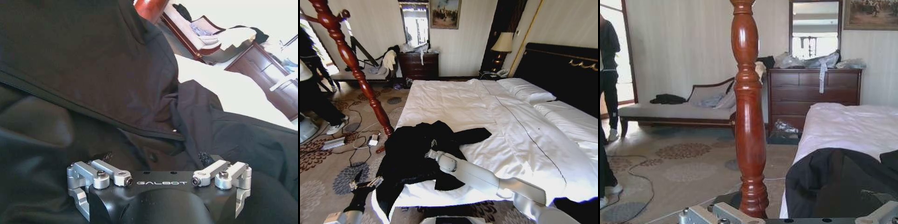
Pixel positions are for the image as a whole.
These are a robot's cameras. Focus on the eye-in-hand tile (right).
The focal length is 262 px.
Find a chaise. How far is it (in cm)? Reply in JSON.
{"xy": [675, 109], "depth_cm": 333.1}
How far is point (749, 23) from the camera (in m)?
0.729
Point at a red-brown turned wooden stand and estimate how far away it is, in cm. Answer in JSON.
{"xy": [746, 100], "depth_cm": 77.8}
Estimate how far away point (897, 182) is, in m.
0.541
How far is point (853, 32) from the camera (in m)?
3.562
